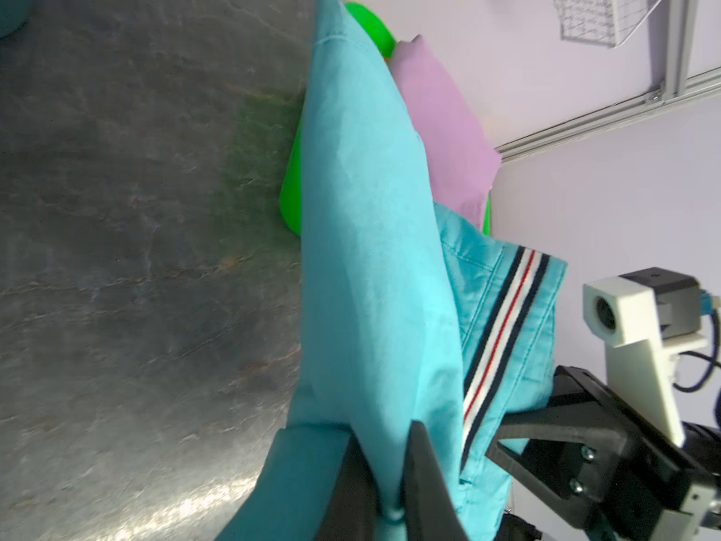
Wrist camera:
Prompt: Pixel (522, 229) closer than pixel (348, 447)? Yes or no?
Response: No.

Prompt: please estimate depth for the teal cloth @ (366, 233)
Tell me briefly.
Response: The teal cloth @ (366, 233) sits about 8.9 cm away.

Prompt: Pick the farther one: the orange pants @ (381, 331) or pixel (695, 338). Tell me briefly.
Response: I don't see any orange pants in this image.

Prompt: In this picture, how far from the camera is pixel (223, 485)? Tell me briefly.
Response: I'd say 28.2 cm.

